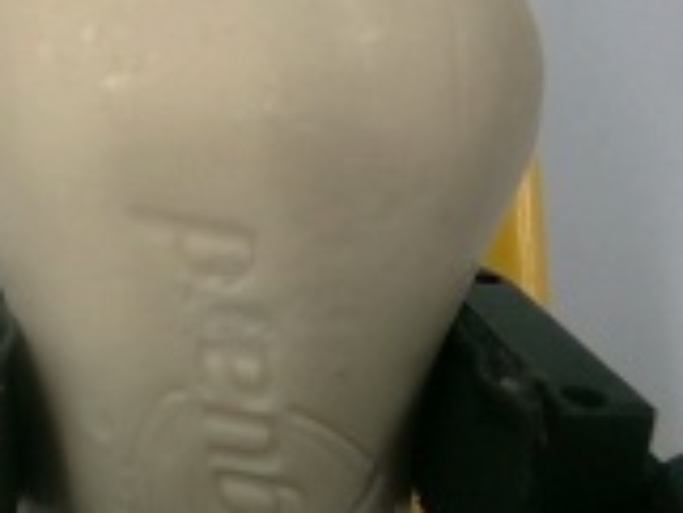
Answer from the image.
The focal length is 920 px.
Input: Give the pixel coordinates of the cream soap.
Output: x=243, y=392
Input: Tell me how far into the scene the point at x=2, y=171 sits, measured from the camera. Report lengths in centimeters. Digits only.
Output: 6.4
